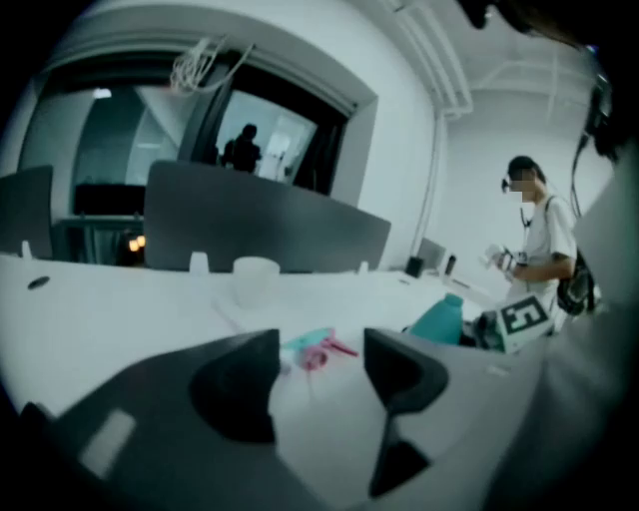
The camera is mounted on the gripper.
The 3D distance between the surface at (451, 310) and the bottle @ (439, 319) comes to 1.6 cm.
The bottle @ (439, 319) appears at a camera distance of 13.2 cm.
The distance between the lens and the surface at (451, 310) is 12.7 cm.
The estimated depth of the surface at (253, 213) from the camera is 31.2 cm.
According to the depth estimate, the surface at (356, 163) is 73.6 cm from the camera.
